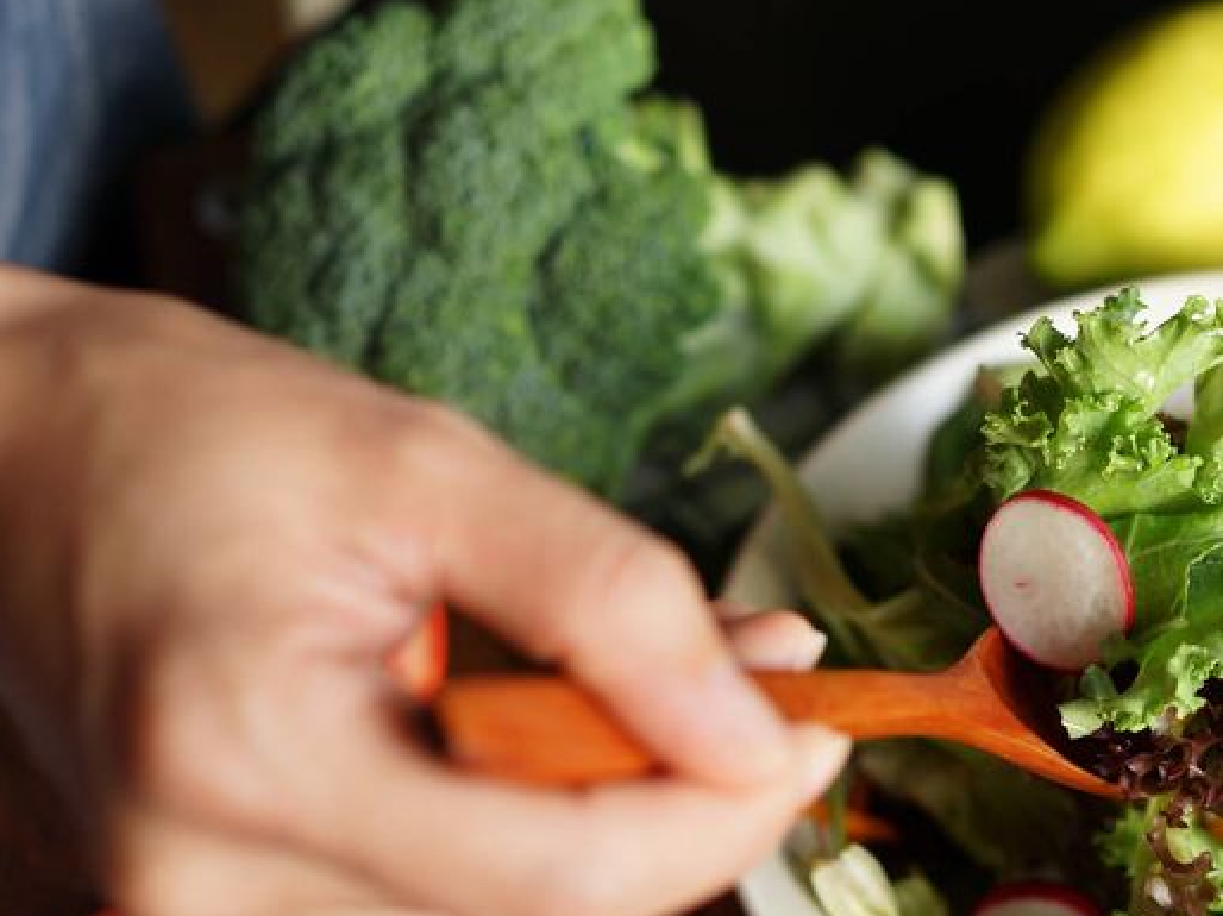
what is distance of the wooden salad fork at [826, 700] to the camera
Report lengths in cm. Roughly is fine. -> 51 cm
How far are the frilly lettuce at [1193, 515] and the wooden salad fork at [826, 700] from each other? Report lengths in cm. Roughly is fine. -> 11 cm
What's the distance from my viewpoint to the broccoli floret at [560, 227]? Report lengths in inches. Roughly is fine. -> 30 in
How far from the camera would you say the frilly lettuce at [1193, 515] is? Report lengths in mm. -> 580 mm
